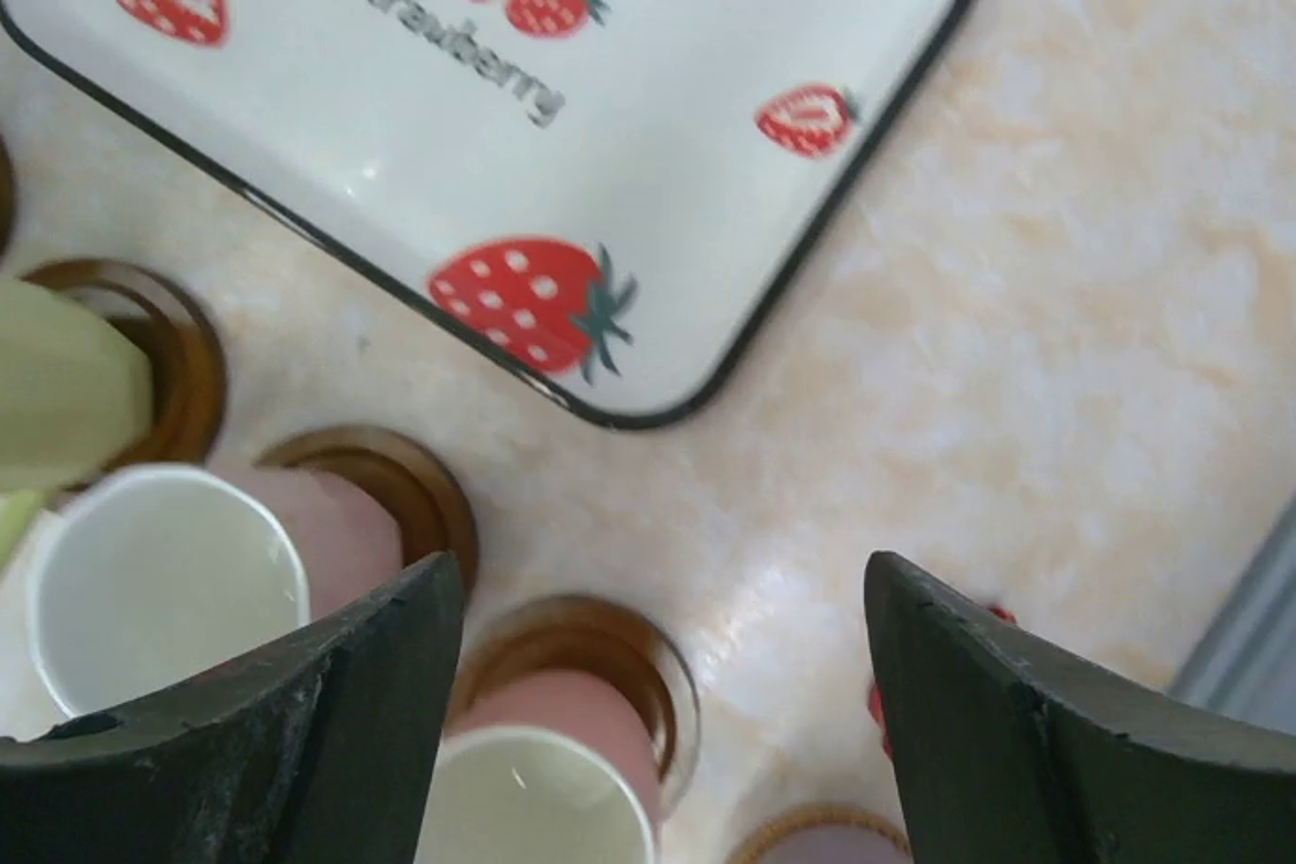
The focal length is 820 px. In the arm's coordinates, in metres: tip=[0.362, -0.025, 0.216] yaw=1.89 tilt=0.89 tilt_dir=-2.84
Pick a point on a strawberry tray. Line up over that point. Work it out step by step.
Strawberry tray: at (571, 164)
Spot straight below the gripper: (665, 514)
Offset right in the picture ≈ -0.040 m
Offset up in the picture ≈ 0.149 m
Picture right, in the arm's axes = (cos(yaw), sin(yaw)) = (cos(1.89), sin(1.89)) = (-0.314, 0.949)
Picture up, in the arm's axes = (-sin(yaw), cos(yaw)) = (-0.949, -0.314)
Move = offset right · picture right + offset up · picture up = -0.040 · (-0.314, 0.949) + 0.149 · (-0.949, -0.314) = (-0.129, -0.085) m
New position = tip + move = (0.362, -0.025) + (-0.129, -0.085) = (0.233, -0.110) m
Distance to move = √((-0.129)² + (-0.085)²) = 0.154 m
Lined up before the move (within 0.02 m)? 0.154 ≥ 0.02, so no
